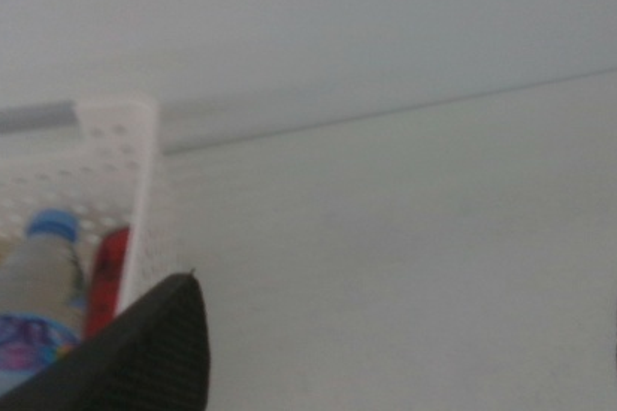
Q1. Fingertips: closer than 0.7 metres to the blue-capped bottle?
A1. Yes.

